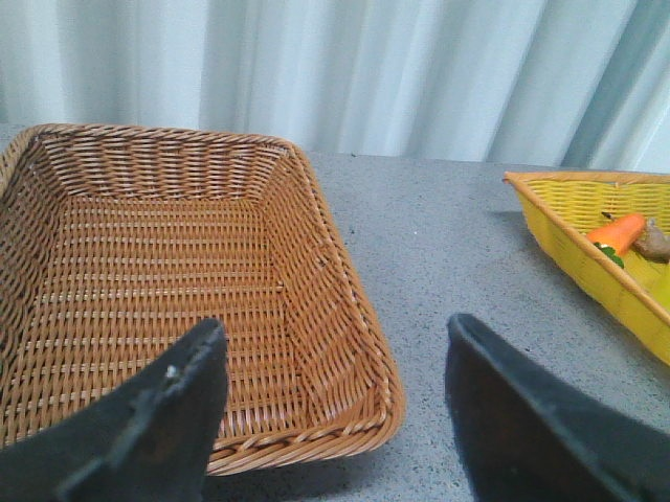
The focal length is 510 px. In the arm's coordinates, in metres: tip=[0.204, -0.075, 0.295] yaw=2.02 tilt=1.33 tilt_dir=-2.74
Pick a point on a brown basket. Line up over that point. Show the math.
Brown basket: pixel (140, 232)
Where the gripper would land: below the image
Offset right in the image ≈ -0.119 m
Offset up in the image ≈ 0.275 m
Image right, in the arm's axes = (cos(yaw), sin(yaw)) = (cos(2.02), sin(2.02)) = (-0.434, 0.901)
Image up, in the arm's axes = (-sin(yaw), cos(yaw)) = (-0.901, -0.434)
Move = offset right × image right + offset up × image up = -0.119 × (-0.434, 0.901) + 0.275 × (-0.901, -0.434) = (-0.196, -0.227) m
New position = tip + move = (0.204, -0.075) + (-0.196, -0.227) = (0.008, -0.302) m
Length of the move = √((-0.196)² + (-0.227)²) = 0.300 m
Already lined up (within 0.02 m)? 0.300 ≥ 0.02, so no
